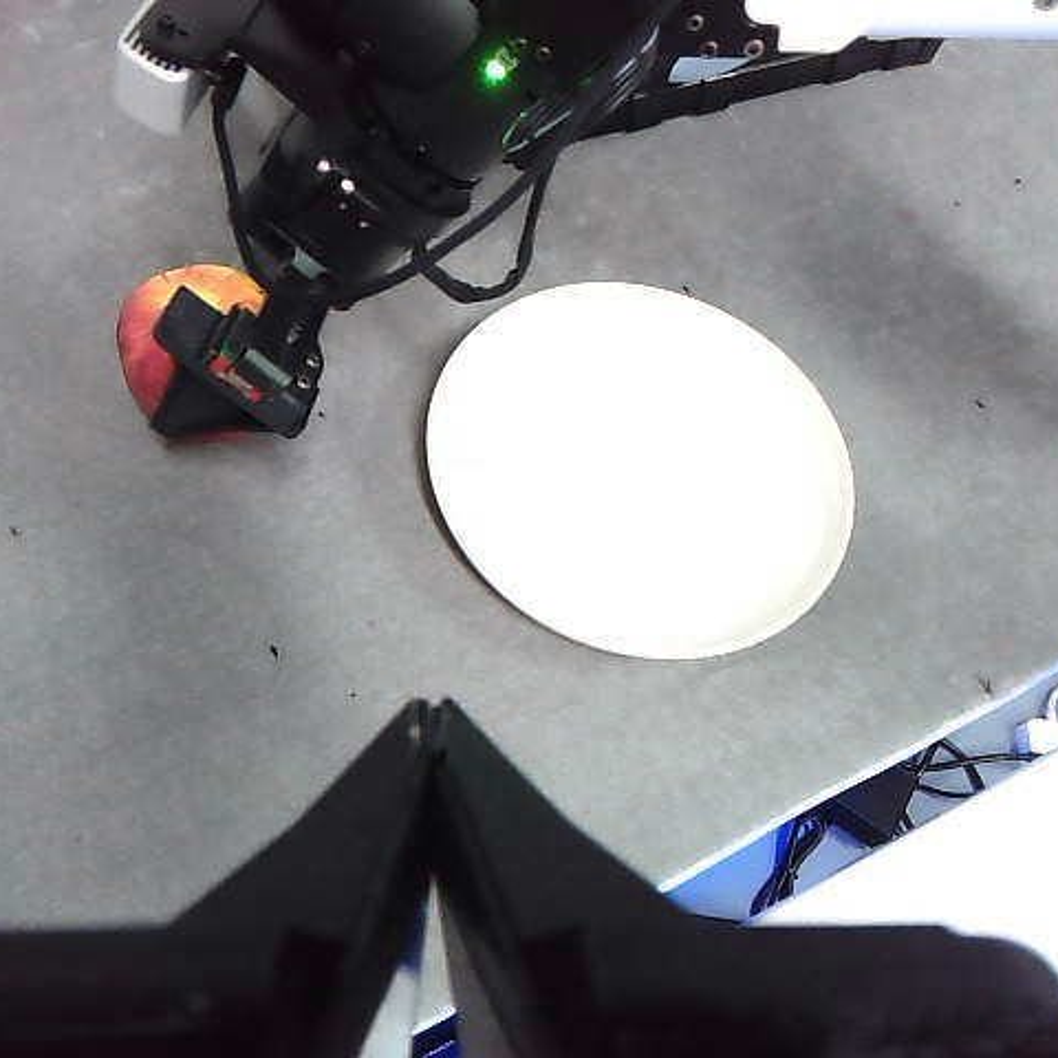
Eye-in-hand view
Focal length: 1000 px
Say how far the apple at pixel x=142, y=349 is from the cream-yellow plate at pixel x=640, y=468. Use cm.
24 cm
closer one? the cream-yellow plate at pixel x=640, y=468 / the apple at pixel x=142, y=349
the apple
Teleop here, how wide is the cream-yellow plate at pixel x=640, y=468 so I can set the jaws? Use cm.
20 cm
